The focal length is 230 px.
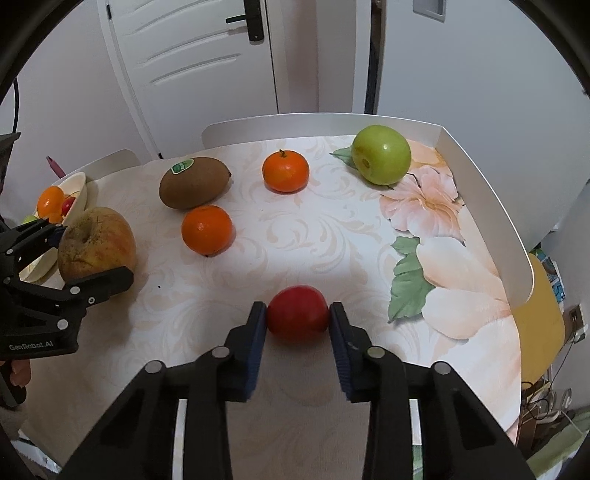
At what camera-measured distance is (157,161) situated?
23.2 cm

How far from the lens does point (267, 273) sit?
0.479ft

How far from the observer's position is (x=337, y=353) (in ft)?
0.313

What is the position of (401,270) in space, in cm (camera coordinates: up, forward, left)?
(-1.2, 14.1, -7.1)

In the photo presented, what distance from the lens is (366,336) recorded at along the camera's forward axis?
0.295 ft

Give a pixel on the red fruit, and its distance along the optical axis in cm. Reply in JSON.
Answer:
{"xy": [298, 314], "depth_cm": 10.7}

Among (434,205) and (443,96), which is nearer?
(434,205)

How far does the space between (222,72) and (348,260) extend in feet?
3.555

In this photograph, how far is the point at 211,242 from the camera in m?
0.141

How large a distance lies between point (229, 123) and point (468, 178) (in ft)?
0.799

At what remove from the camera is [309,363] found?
11.4cm

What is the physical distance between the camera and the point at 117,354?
0.114m

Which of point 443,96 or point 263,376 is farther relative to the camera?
point 443,96

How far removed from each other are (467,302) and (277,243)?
0.142 m

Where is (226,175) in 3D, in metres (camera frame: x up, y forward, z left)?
(0.066, 0.180, 0.059)

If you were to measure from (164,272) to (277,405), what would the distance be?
0.399ft

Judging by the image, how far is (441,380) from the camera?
57 millimetres

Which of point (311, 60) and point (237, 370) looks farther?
point (311, 60)
